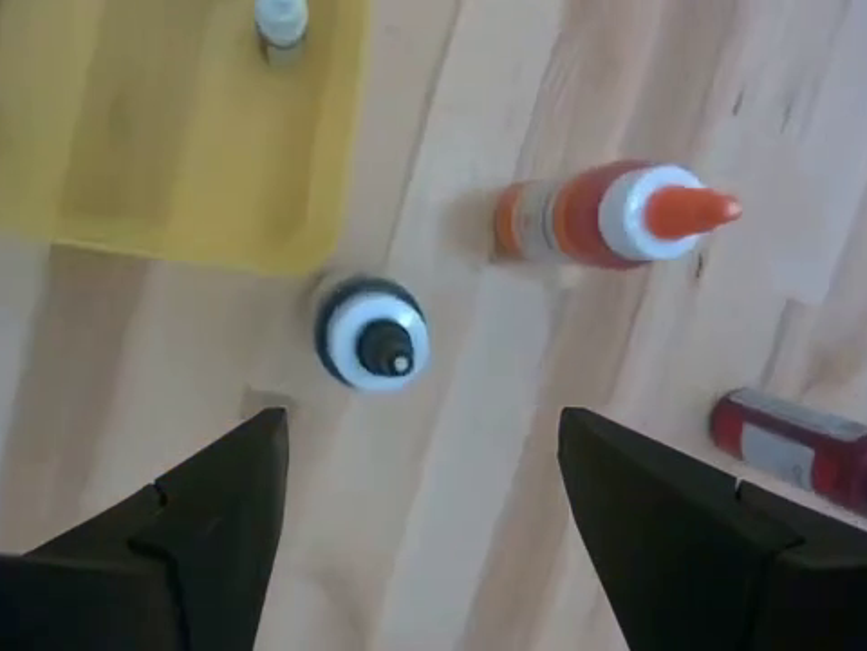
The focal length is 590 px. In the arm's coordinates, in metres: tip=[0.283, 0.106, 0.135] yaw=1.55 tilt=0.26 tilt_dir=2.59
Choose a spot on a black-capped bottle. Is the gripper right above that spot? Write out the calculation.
Black-capped bottle: at (371, 335)
Going straight down, the gripper lands at: (382, 370)
Offset right in the picture ~ -0.002 m
Offset up in the picture ~ 0.009 m
Picture right, in the arm's axes = (cos(yaw), sin(yaw)) = (cos(1.55), sin(1.55)) = (0.021, 1.000)
Picture up, in the arm's axes = (-sin(yaw), cos(yaw)) = (-1.000, 0.021)
Move = offset right * picture right + offset up * picture up = -0.002 * (0.021, 1.000) + 0.009 * (-1.000, 0.021) = (-0.009, -0.002) m
Target = tip + move = (0.283, 0.106) + (-0.009, -0.002) = (0.274, 0.104) m
Length of the move = sqrt((-0.009)**2 + (-0.002)**2) = 0.009 m
Lined up (within 0.02 m)? 0.009 < 0.02, so yes
